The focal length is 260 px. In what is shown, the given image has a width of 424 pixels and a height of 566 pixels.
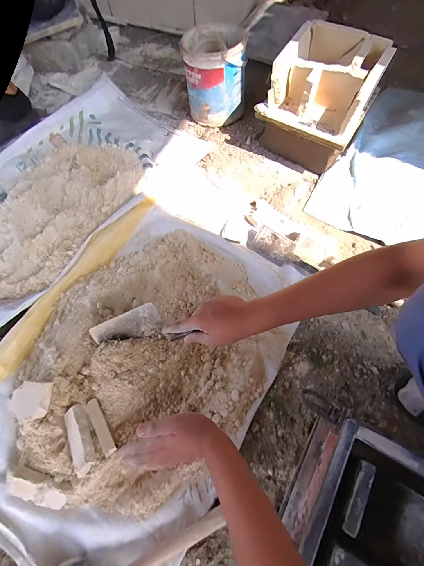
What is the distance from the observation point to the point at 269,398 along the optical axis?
524mm

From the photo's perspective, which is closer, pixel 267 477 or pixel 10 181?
pixel 267 477

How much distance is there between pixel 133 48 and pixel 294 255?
1.083 metres

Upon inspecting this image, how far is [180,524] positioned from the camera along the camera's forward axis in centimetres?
44.3

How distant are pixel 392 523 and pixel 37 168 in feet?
3.652

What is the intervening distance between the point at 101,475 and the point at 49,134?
0.962 meters

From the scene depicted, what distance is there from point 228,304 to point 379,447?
304 mm

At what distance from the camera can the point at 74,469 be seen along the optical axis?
45.6cm

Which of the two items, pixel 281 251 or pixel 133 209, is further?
pixel 133 209

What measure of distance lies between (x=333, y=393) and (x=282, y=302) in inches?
9.93

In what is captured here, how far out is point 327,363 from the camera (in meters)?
0.549

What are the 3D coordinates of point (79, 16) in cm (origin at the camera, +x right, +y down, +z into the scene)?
(-43.6, -87.3, 86.5)

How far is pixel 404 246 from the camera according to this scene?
376 millimetres

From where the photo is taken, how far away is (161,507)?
447 millimetres

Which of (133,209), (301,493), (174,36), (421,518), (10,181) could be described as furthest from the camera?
(174,36)

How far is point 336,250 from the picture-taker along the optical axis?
0.666m

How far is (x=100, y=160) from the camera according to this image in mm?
762

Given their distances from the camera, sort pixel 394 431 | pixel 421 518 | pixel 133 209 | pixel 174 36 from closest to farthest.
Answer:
pixel 421 518 < pixel 394 431 < pixel 133 209 < pixel 174 36

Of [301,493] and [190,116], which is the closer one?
[301,493]

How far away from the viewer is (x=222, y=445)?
399 millimetres

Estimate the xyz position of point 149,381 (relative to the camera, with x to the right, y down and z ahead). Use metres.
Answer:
(-0.121, 0.191, 0.509)

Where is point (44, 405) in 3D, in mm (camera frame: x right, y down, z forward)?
(-299, 219, 472)

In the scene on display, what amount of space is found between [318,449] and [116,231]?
63.5 centimetres
